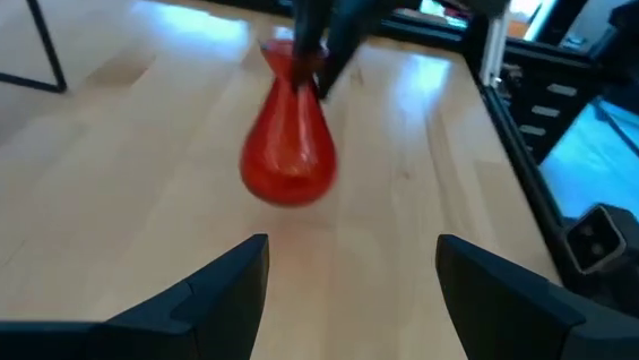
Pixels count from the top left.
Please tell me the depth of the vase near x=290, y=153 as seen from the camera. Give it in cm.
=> 21.7 cm
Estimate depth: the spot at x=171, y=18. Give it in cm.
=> 52.7 cm
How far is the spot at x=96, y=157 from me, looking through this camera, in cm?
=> 30.5 cm
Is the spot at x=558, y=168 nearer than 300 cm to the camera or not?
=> yes
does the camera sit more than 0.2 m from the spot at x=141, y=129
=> yes
